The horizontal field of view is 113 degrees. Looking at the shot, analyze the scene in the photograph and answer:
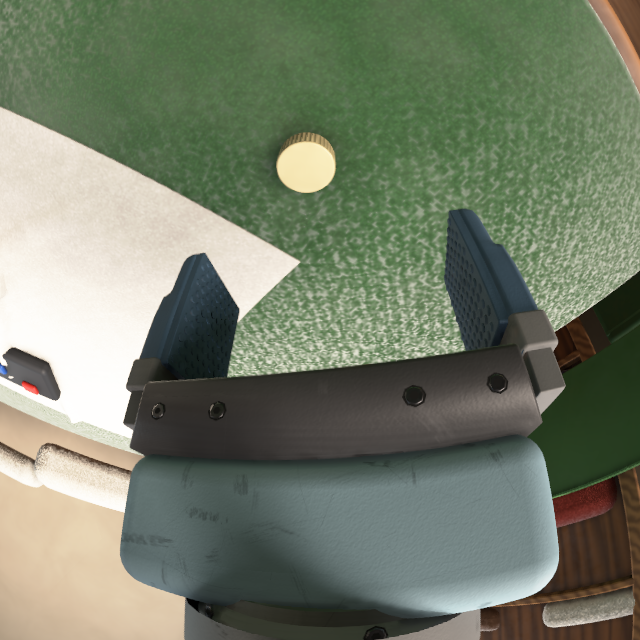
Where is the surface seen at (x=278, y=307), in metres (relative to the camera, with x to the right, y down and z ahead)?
(-0.036, -0.011, 0.276)

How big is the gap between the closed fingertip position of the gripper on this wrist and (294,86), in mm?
99

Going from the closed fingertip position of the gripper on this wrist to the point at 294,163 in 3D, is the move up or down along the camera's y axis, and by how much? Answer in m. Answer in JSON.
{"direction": "up", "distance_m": 0.060}

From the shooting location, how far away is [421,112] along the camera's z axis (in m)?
0.145

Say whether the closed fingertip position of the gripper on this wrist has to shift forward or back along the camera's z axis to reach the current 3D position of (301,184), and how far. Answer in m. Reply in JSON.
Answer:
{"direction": "forward", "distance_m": 0.039}

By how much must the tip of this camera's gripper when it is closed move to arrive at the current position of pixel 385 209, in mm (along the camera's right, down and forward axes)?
(38, -49, 69)

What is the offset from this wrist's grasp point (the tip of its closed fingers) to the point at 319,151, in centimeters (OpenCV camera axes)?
(-0.4, -6.5, 2.3)

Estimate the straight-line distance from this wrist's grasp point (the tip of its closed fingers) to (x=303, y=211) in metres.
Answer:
0.087

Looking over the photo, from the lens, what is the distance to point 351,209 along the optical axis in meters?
0.199

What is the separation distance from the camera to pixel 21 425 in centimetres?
142.9

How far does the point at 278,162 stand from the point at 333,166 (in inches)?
1.16

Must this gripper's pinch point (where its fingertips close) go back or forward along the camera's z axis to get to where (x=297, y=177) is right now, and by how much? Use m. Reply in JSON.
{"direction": "forward", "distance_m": 0.035}

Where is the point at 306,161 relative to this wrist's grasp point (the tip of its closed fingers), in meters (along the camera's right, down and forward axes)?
(-0.011, -0.061, 0.027)

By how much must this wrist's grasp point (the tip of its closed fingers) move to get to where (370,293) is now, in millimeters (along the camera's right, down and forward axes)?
(37, 1, 132)

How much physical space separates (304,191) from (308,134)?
0.108ft

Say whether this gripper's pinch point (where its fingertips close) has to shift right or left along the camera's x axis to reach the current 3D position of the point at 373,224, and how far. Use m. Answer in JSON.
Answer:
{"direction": "right", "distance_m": 0.032}

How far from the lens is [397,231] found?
0.694 feet

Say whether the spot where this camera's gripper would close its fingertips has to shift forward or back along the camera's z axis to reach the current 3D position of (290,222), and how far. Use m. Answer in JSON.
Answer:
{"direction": "forward", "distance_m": 0.078}

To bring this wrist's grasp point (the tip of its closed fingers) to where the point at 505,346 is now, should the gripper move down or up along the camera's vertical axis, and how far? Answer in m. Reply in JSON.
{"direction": "down", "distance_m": 0.028}

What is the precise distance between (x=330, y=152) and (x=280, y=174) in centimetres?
3.0
